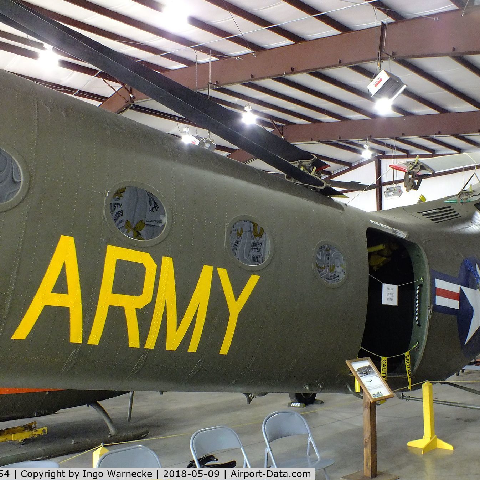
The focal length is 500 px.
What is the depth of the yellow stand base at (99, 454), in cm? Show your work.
Edge pixels: (106, 448), (92, 466)
Actual span ≈ 18.5 cm
Span in the image = sqrt((106 - 92)^2 + (466 - 448)^2) = 23 px
Depth = focal length * actual span / span in the image = 500 * 18.5 / 23 = 402.2 cm
